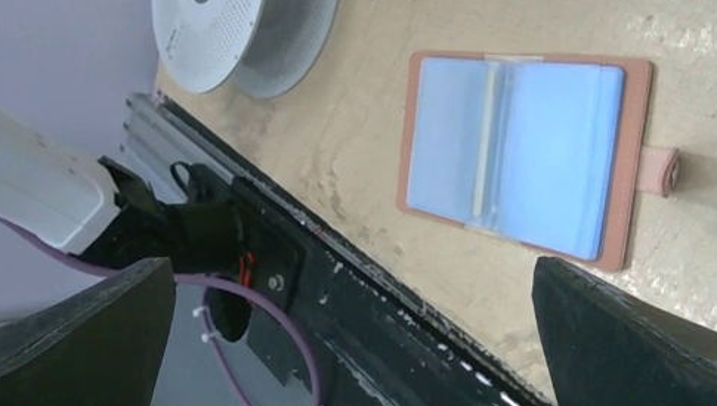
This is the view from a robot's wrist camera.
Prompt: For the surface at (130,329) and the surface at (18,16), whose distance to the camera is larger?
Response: The surface at (18,16).

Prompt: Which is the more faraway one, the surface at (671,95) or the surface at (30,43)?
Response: The surface at (30,43).

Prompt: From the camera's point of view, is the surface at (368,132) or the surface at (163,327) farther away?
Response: The surface at (368,132).

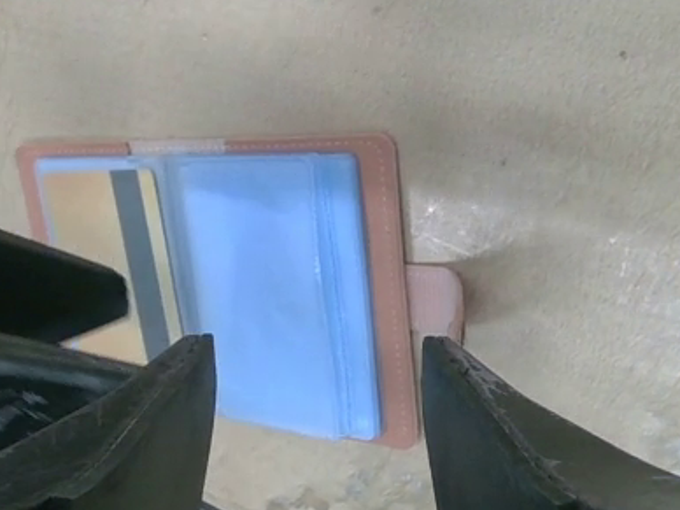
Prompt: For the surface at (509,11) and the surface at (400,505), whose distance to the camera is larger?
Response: The surface at (400,505).

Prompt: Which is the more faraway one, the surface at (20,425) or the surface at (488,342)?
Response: The surface at (488,342).

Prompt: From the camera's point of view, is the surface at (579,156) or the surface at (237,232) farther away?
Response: The surface at (237,232).

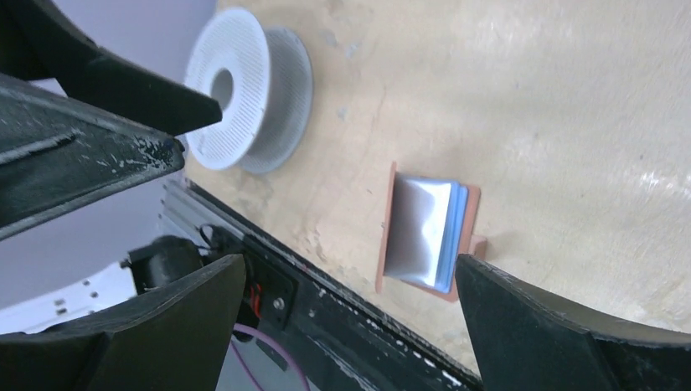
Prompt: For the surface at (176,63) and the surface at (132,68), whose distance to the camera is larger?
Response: The surface at (176,63).

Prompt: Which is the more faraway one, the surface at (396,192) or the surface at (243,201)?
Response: The surface at (243,201).

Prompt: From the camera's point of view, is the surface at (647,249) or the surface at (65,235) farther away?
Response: The surface at (65,235).

